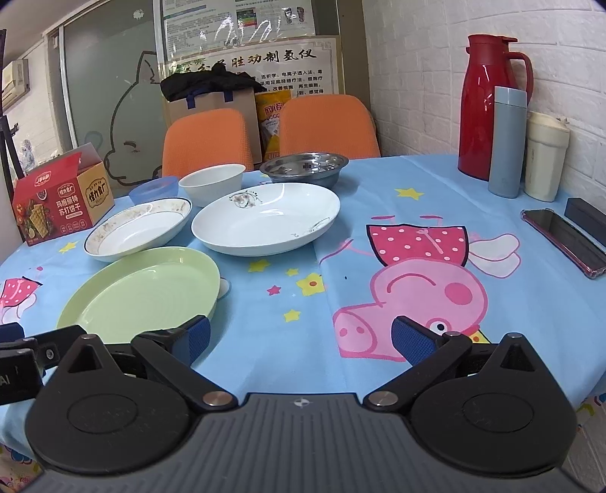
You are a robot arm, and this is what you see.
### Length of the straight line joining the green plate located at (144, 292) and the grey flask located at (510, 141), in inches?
20.9

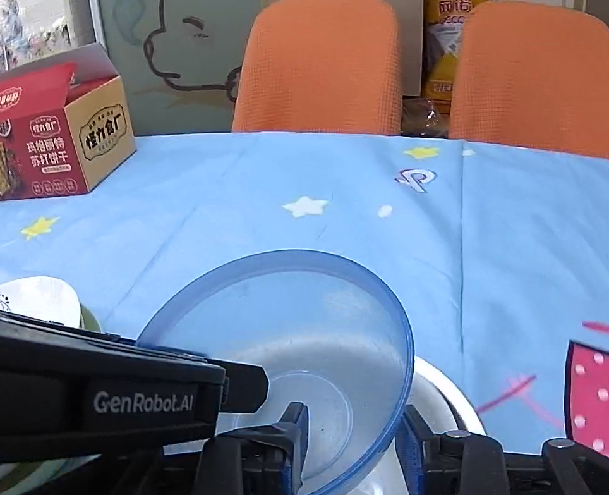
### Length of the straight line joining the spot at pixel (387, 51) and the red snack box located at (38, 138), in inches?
25.1

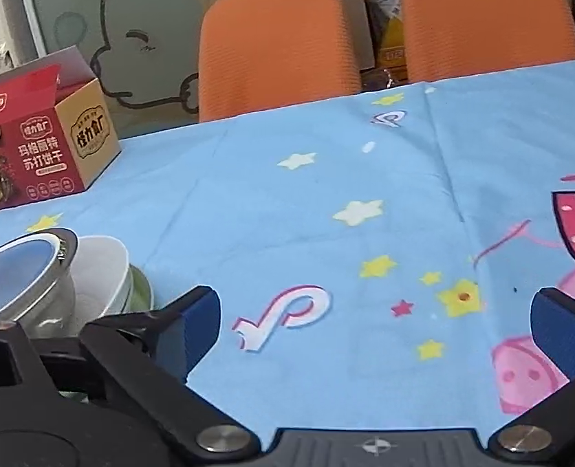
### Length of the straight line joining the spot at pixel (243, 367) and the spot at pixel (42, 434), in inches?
8.5

